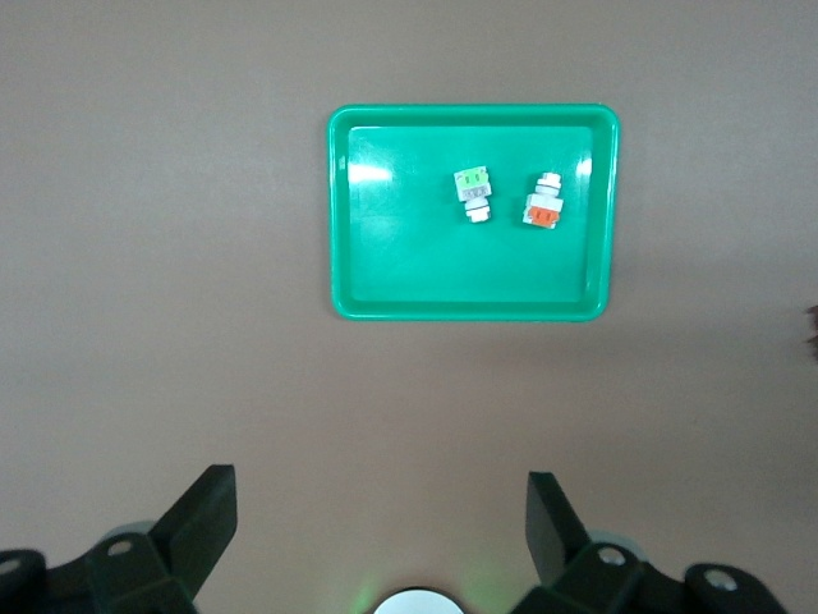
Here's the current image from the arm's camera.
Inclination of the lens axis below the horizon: 79°
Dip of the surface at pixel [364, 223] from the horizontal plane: 0°
